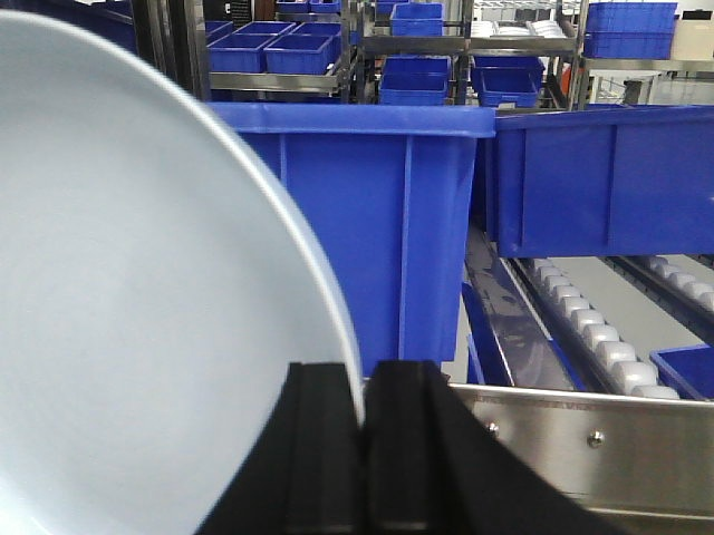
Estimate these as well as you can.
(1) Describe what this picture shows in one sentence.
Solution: A large, round, whitish object fills the left side of the view beside dark gripper fingers, with blue plastic bins on a metal rack with rollers behind it.
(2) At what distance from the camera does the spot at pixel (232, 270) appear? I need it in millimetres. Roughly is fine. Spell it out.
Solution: One hundred thirty millimetres
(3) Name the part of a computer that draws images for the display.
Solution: The graphics card (GPU)
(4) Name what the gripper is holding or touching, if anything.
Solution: A round white object, like a plate
